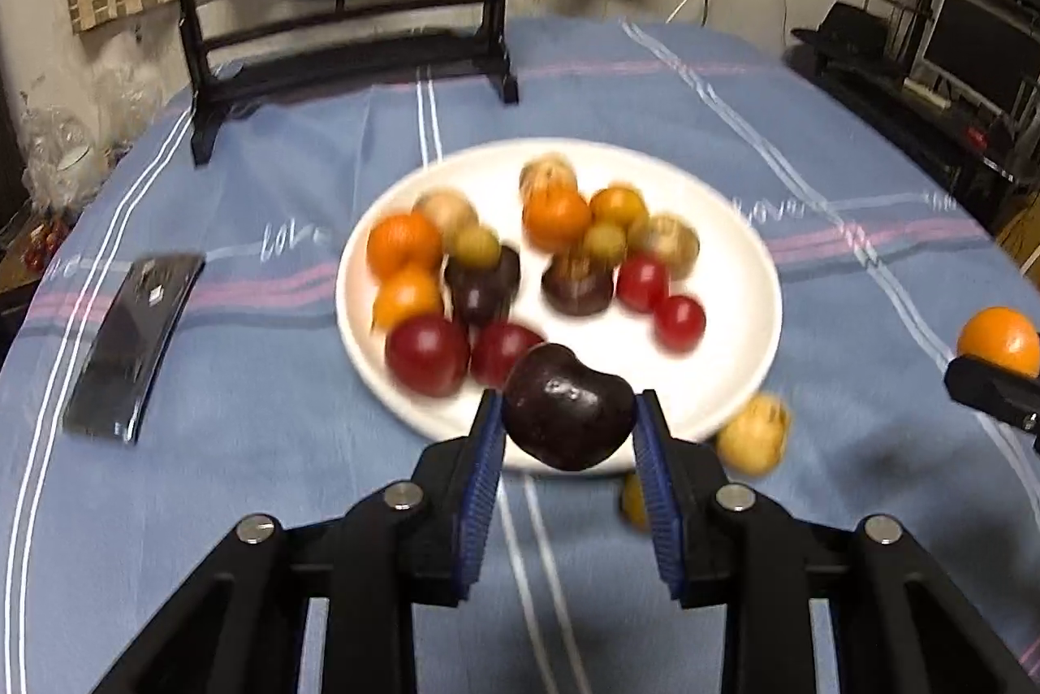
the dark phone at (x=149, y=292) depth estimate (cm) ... 26.1
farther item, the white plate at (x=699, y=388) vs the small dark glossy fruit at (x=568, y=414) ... white plate
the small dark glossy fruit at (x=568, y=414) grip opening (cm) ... 3.0
